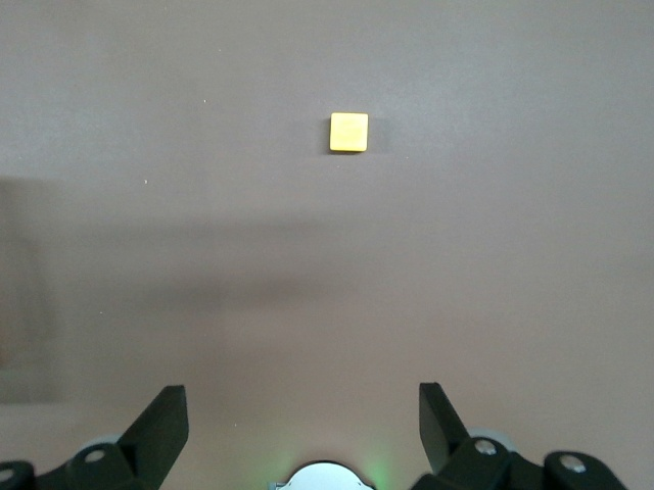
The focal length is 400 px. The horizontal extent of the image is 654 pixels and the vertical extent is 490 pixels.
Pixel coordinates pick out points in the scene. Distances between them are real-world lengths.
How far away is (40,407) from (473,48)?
937mm

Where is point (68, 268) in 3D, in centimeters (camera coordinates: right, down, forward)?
(-43.0, 3.7, 64.7)

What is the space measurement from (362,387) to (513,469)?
608mm

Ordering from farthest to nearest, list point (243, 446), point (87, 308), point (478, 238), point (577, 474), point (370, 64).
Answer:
point (243, 446)
point (87, 308)
point (478, 238)
point (370, 64)
point (577, 474)

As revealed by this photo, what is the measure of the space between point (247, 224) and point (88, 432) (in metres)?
0.496

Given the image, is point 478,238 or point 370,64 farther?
point 478,238

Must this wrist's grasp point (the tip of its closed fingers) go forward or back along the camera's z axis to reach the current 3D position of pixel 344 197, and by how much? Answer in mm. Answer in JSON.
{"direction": "forward", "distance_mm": 446}

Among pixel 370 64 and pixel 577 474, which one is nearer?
pixel 577 474

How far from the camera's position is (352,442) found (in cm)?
70.2

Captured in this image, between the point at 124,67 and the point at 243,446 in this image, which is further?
the point at 243,446

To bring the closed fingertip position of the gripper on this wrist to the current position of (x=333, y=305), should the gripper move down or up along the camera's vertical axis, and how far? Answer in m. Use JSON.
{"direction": "down", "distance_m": 0.037}

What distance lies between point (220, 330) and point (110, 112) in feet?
1.245

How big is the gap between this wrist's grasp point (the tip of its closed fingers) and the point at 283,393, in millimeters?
561

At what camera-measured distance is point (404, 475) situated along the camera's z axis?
713 millimetres

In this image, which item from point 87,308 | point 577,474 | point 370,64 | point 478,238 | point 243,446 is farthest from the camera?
point 243,446

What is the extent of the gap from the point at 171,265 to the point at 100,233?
12.3 cm

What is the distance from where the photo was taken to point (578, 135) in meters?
0.579

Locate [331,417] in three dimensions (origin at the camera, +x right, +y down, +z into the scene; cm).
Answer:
(0.4, 30.0, 69.2)

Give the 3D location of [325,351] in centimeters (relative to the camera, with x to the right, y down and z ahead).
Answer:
(-0.7, 17.7, 66.5)

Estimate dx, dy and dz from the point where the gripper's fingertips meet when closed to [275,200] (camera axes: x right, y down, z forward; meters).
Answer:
(-0.073, -0.131, 0.450)

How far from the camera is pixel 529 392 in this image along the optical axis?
0.671 m

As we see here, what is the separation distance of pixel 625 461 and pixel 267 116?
84.9cm

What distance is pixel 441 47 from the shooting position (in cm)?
56.0

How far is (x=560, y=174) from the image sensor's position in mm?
592

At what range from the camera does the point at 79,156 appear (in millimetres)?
607

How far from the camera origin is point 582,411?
67.5cm

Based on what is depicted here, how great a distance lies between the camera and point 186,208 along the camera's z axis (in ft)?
2.035
